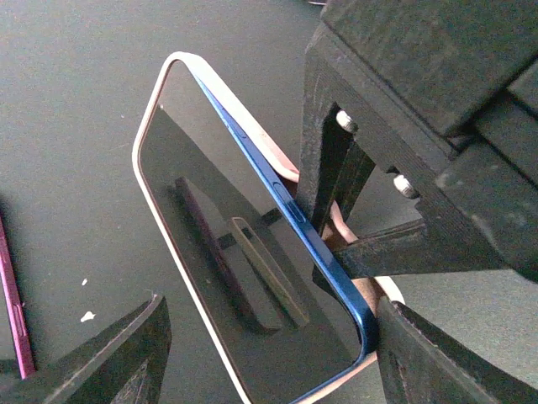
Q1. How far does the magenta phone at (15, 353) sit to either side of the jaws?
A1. left by 11.5 centimeters

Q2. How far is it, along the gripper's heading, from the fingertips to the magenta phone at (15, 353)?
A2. about 3.0 centimeters

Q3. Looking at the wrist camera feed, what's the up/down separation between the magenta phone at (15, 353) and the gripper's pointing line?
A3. down by 5.2 centimeters

